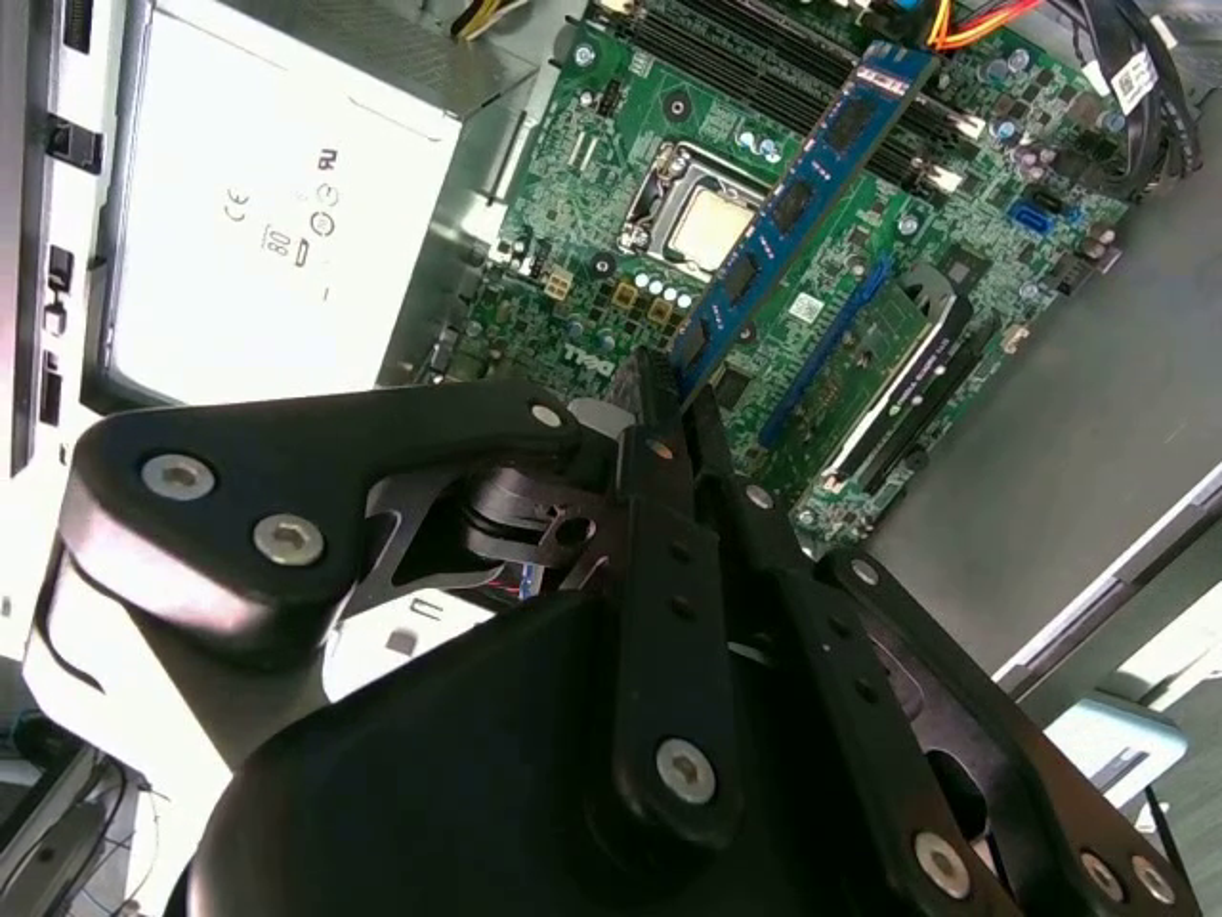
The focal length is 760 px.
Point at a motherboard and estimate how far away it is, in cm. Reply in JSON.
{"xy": [961, 228], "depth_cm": 32.9}
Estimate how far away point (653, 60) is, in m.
0.301
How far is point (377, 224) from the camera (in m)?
0.201
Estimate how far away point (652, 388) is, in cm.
15.4
